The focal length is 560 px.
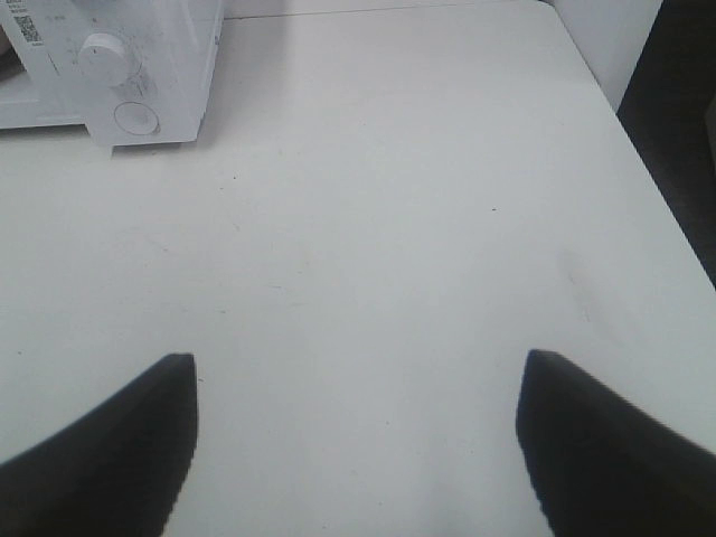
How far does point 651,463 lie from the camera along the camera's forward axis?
76 mm

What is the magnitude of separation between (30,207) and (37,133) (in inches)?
4.00

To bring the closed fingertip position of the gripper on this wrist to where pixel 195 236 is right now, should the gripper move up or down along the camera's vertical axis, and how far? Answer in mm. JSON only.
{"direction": "up", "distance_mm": 40}

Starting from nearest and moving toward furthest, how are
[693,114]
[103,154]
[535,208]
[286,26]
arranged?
[535,208], [103,154], [286,26], [693,114]

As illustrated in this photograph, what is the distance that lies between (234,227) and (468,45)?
0.354 metres

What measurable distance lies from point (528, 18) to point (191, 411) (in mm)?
675

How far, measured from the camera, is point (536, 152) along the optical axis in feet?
1.700

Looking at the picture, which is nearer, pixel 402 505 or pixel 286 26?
pixel 402 505

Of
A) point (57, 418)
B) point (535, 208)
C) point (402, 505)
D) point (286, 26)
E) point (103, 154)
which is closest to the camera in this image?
point (402, 505)

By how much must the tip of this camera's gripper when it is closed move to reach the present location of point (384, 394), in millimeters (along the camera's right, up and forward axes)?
(18, -67, 252)

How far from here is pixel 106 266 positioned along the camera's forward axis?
1.469ft

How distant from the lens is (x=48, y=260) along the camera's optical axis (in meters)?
0.454

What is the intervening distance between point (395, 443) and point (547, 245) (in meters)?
0.203

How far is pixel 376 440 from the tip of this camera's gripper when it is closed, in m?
0.251

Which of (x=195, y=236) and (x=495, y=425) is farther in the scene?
(x=195, y=236)

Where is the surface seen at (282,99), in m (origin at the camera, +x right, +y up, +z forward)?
(-0.078, 0.154, 0.581)

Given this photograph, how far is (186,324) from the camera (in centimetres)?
41.2

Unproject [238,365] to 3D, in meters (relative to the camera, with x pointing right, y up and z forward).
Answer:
(-0.083, -0.082, 0.390)

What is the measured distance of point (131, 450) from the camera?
0.087m

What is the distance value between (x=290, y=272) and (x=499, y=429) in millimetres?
190

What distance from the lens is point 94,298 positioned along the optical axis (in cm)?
42.9

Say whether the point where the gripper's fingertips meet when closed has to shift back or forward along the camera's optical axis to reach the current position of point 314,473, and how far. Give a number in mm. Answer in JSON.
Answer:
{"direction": "forward", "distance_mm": 223}

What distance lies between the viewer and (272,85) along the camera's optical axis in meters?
0.595

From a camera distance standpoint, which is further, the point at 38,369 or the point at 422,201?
the point at 422,201

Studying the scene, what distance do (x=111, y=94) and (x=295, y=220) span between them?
0.611 ft

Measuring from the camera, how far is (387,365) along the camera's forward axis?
15.17 inches

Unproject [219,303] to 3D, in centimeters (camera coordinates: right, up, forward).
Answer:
(-10.4, -4.3, 42.2)
